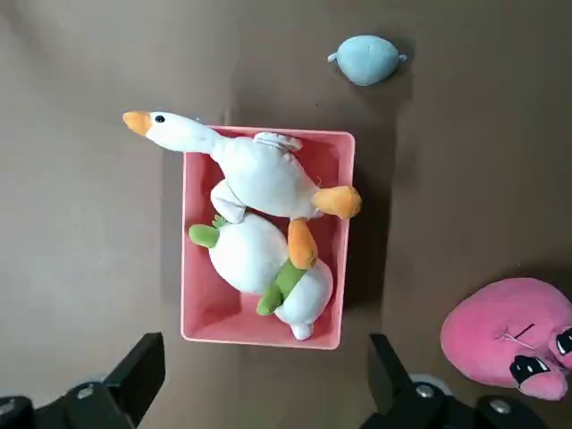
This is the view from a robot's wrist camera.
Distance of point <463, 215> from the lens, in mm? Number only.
587
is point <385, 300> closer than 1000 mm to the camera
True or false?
true
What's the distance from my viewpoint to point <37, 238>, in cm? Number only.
62.1
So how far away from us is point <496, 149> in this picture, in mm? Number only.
572
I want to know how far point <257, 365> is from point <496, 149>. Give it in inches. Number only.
22.0
